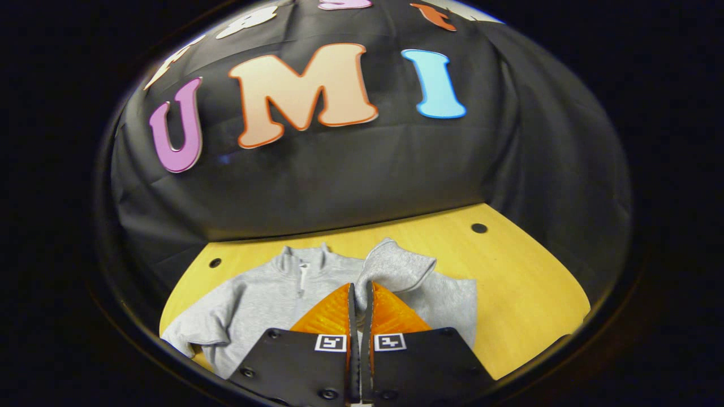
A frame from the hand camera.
### How much farther than the point at 286,327 is the point at 353,116 from the camera in centimetres? Number only.
16

### In the actual world, the point at 353,116 is how far from the point at 468,154 in centimetres? Number only.
37

### Identify whichever of the point at 385,148 and the point at 338,301 lies farther from the camera.
point at 385,148

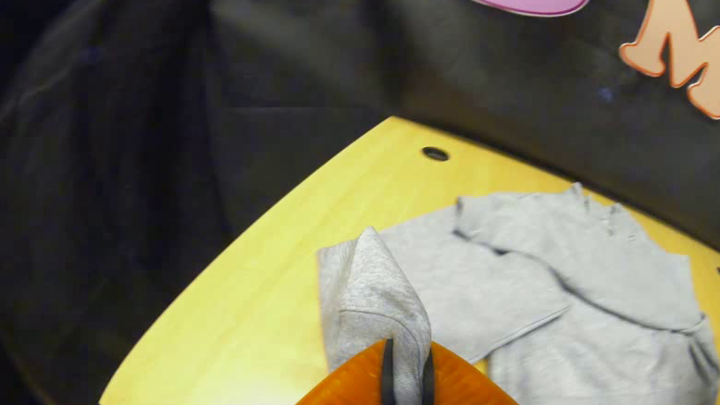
### How much farther than the point at 573,51 is the point at 456,66 from the camera in centimetres? Number only.
13

### In the actual world, the point at 251,94 is how far from the point at 321,109 in centimetres? Number only.
16

### Identify whichever of the point at 497,278 and the point at 251,94 lies farther from the camera.
point at 251,94

